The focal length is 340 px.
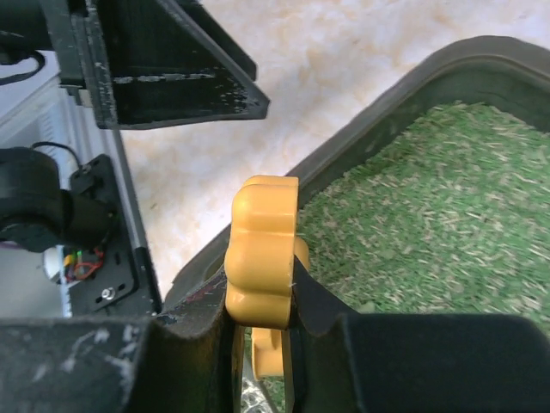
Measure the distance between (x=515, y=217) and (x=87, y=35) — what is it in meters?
0.28

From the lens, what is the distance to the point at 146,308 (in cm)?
36.6

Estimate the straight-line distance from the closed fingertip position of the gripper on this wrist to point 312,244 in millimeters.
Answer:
162

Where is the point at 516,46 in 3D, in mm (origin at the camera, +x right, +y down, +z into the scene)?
(134, -90, 186)

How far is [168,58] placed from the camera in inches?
6.21

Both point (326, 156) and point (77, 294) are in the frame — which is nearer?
point (326, 156)

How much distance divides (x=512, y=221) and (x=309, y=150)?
187mm

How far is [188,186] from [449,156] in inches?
10.80

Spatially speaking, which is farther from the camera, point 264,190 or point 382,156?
point 382,156

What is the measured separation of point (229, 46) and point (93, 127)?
0.35 m

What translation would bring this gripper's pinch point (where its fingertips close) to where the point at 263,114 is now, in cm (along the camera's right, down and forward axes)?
(-0.3, -7.3, 3.6)

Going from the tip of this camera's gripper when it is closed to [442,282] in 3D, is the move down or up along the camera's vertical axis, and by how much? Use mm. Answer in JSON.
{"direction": "down", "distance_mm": 35}

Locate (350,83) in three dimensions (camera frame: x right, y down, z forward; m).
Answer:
(0.079, -0.131, 0.350)

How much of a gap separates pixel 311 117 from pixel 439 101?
0.416 feet

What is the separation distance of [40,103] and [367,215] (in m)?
0.57

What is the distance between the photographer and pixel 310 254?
1.000ft

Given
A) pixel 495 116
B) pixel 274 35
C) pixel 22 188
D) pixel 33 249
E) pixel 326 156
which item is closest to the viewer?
pixel 326 156

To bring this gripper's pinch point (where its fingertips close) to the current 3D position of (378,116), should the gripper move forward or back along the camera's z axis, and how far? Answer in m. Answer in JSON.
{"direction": "forward", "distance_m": 0.071}

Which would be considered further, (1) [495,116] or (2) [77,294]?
(2) [77,294]

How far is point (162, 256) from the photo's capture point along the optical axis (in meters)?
0.39

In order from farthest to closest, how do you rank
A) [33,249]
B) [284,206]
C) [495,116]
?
[33,249]
[495,116]
[284,206]

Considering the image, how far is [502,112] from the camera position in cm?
26.1

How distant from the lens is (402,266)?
266mm

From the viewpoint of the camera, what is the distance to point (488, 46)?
0.19 meters

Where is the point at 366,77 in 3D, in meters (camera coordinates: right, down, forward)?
(0.094, -0.135, 0.344)

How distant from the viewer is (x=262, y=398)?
269 millimetres

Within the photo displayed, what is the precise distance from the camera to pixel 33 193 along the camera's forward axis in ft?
1.01
